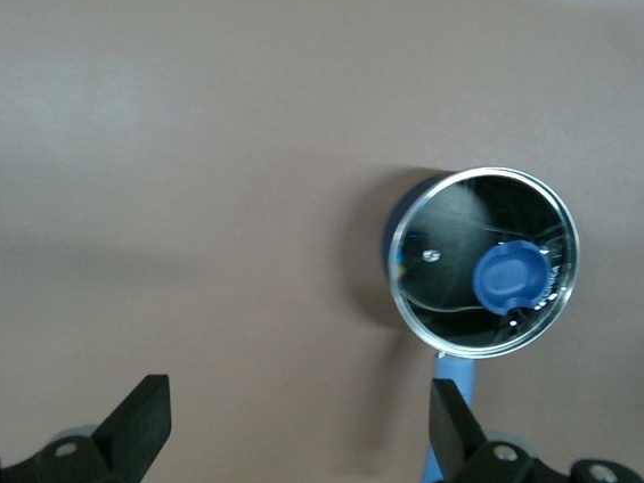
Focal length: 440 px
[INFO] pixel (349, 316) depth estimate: 47.3 centimeters
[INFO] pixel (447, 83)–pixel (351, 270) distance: 21.5 centimeters
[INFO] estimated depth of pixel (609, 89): 45.7 centimeters
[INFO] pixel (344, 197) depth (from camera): 45.5 centimeters
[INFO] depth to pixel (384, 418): 49.2 centimeters
